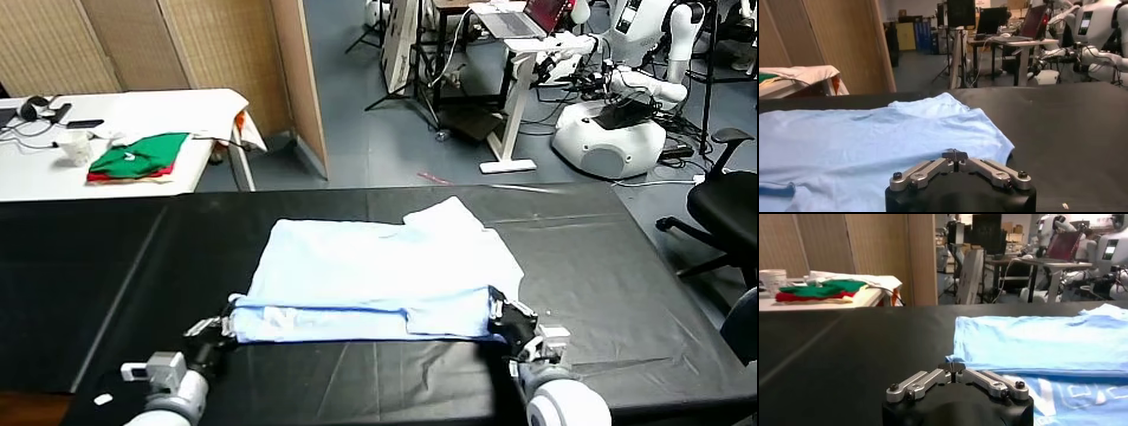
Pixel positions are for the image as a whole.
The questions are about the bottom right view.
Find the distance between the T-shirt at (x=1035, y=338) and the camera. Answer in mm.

Close to 369 mm.

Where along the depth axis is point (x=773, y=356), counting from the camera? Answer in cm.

33 cm or so.

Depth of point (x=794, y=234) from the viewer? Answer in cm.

About 159 cm.

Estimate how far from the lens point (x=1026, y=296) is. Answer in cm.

The camera is 291 cm from point (x=1026, y=296).

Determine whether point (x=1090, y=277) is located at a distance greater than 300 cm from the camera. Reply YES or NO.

NO.

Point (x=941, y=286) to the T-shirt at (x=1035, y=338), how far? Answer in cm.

Roughly 387 cm.

